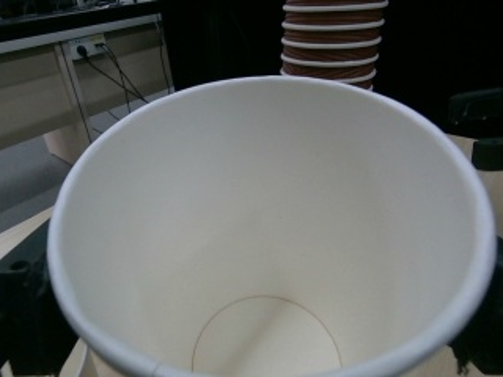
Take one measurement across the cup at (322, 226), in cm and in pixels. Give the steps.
True size ≈ 8.7 cm
Edges: (51, 226), (494, 226)
Apparent size = 494 - 51 = 443 px
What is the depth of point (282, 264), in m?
0.15
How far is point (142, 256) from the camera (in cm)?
10.3
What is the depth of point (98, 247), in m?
0.08
